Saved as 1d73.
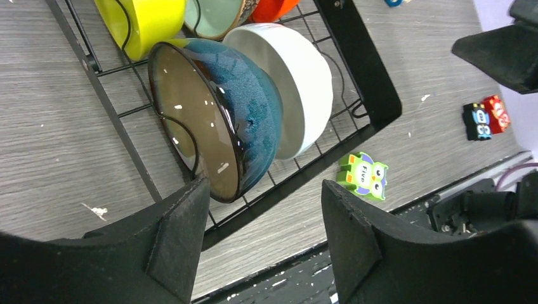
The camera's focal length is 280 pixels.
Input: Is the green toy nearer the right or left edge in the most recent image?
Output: right
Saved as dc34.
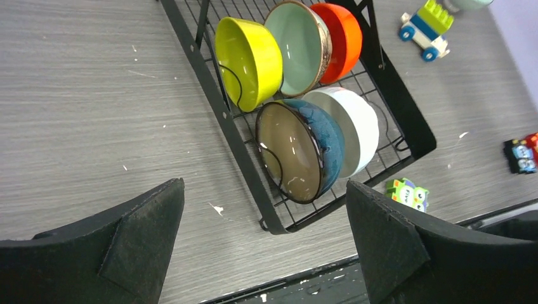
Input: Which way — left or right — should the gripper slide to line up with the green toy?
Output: right
